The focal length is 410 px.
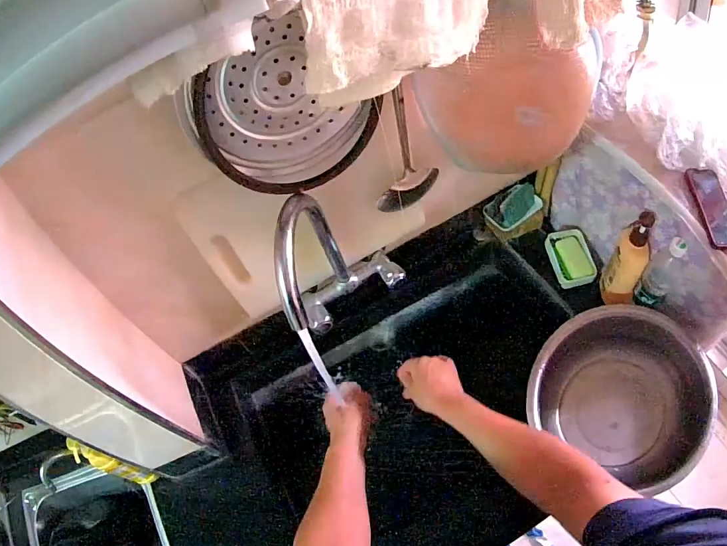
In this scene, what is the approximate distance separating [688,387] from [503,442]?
1.262 ft

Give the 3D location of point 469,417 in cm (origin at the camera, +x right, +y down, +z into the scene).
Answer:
(13.8, 19.8, 51.3)

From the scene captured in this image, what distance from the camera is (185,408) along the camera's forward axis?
0.66 m

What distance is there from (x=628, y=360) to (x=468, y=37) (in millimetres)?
585

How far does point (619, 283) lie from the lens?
65.2 cm

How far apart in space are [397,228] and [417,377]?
27.9cm

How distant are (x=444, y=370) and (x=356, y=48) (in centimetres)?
46.7

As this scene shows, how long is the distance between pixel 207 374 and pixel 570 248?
79.5 centimetres

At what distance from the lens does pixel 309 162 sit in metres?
0.51

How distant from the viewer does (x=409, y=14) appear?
315 millimetres

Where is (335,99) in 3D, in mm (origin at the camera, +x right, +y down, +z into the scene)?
(-31, -179, 397)

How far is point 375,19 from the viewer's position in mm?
309

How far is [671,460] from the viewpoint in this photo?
476 mm

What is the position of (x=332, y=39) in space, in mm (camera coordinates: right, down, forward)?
(-31, -201, 312)

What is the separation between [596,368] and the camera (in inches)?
24.03

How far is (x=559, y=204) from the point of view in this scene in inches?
33.05

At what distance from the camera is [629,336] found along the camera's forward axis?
1.965ft
